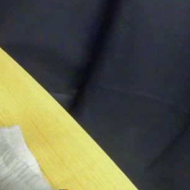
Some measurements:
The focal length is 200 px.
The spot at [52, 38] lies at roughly thirty-eight centimetres from the camera.
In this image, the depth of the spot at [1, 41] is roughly thirty-five centimetres.
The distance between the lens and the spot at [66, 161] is sixteen centimetres.
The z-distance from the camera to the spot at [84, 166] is sixteen centimetres.
